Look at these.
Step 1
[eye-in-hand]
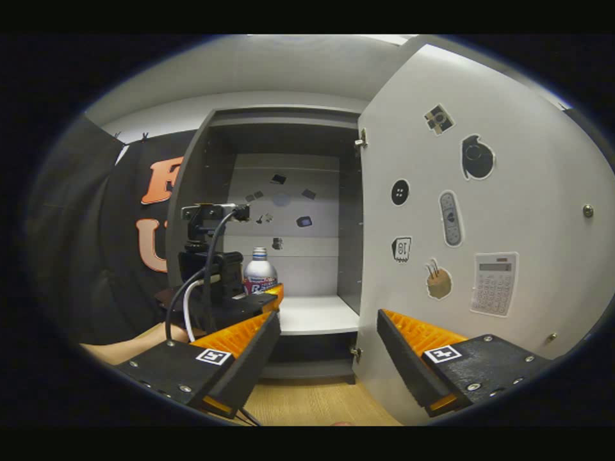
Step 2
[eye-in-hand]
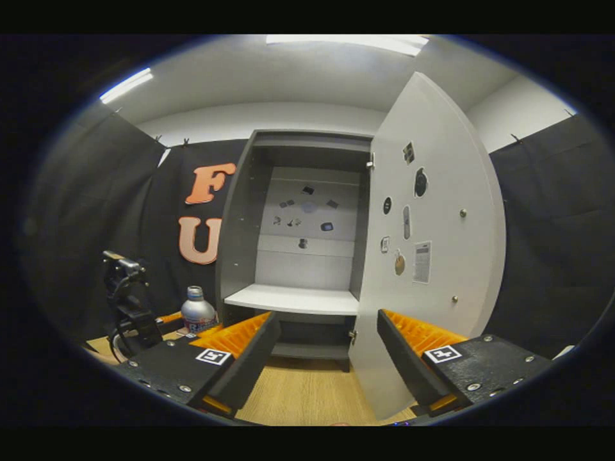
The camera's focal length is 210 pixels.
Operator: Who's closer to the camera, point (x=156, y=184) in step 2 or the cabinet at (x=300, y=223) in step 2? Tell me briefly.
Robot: The cabinet at (x=300, y=223) in step 2 is in front.
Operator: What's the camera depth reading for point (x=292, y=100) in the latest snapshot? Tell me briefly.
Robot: The depth is 169.3 centimetres.
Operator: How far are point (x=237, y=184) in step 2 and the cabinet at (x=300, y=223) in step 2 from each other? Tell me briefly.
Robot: Straight line: 33.7 centimetres.
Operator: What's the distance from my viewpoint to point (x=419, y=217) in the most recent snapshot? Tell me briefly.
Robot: Roughly 23.6 centimetres.
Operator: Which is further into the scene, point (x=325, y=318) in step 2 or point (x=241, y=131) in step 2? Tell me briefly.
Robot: I'd go with point (x=241, y=131) in step 2.
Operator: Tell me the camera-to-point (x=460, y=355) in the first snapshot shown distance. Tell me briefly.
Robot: About 5.3 centimetres from the camera.
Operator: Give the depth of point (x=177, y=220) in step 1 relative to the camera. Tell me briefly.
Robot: It's 35.5 centimetres away.
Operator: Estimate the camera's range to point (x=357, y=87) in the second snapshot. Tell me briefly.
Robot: Somewhere near 138.8 centimetres.
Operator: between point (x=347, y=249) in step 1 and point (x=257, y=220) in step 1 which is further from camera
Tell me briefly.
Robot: Farther: point (x=257, y=220) in step 1
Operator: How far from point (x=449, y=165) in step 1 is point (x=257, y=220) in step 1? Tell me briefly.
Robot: About 59.4 centimetres, straight-line.
